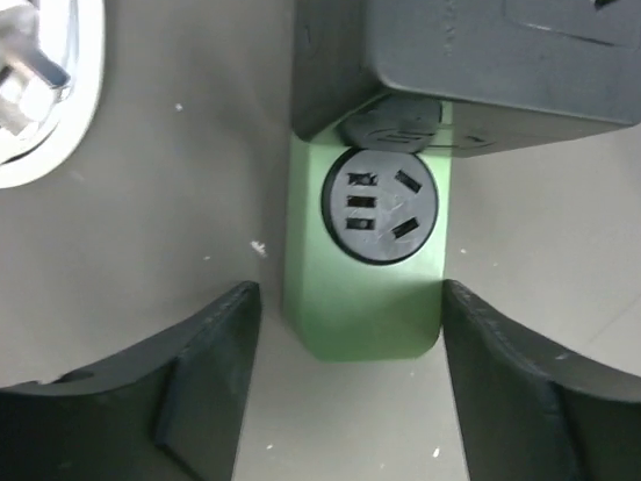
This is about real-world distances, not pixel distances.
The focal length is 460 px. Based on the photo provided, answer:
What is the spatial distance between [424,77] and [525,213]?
0.130 metres

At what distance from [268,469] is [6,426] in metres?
0.130

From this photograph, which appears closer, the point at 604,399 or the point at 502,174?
the point at 604,399

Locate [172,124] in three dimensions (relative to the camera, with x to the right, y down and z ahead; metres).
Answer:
(-0.047, -0.036, 0.145)

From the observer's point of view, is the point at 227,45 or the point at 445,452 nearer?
the point at 227,45

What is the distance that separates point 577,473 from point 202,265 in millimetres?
119

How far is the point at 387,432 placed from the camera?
0.560 ft

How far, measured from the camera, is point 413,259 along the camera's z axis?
136 mm

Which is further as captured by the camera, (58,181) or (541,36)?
(58,181)

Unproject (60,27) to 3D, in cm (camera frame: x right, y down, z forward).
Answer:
(-6.7, -5.5, 12.0)

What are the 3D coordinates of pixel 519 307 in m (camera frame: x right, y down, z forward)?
(0.082, 0.027, 0.182)

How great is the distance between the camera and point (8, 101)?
117 mm

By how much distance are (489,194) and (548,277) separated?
45mm

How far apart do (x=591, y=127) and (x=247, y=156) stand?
102 millimetres

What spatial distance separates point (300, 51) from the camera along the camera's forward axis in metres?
0.116

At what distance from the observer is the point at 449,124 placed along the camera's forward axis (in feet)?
0.290

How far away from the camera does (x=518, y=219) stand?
17.9 centimetres

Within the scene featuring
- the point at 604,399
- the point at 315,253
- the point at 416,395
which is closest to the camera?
the point at 604,399

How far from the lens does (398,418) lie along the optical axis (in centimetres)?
17.1

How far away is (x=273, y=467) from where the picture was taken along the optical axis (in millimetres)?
161

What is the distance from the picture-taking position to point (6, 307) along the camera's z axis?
138mm

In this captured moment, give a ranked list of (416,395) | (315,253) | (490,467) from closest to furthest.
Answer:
1. (490,467)
2. (315,253)
3. (416,395)

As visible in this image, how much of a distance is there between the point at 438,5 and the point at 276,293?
10.9cm
